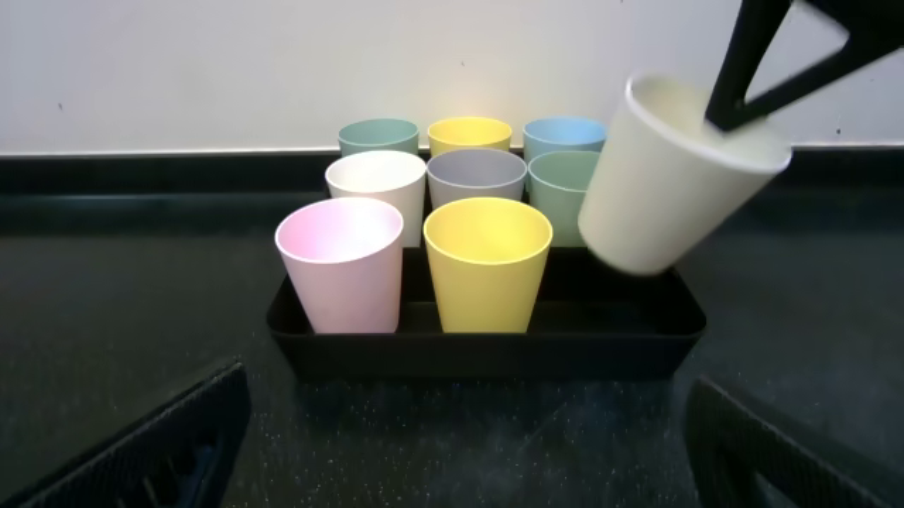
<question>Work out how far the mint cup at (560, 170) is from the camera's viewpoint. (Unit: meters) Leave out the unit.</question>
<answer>0.36</answer>
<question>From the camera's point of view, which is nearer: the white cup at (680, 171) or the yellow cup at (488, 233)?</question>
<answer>white cup</answer>
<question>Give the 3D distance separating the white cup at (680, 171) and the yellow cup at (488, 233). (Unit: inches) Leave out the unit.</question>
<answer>5</answer>
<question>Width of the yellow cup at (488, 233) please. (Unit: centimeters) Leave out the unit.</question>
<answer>6</answer>
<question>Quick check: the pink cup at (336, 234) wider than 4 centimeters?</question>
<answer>yep</answer>
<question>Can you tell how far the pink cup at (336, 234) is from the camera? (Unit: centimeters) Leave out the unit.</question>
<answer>29</answer>
